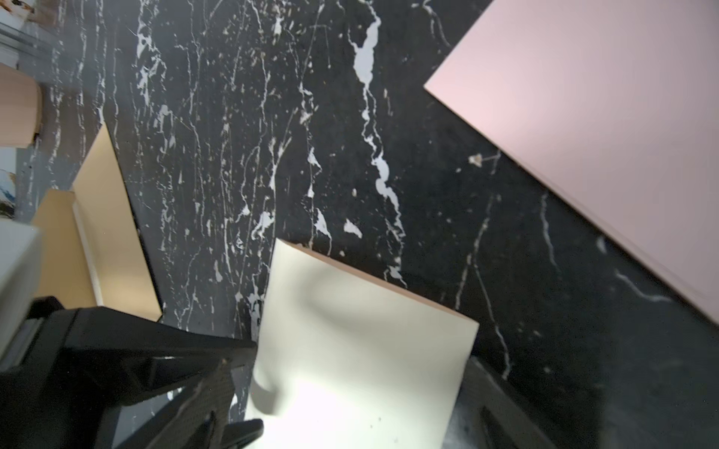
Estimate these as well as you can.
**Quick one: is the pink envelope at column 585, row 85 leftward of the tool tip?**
no

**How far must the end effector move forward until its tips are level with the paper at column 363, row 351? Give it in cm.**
1.6 cm

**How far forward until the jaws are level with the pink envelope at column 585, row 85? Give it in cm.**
3.2 cm

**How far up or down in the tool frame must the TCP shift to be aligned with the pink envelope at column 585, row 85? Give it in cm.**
up 9.0 cm

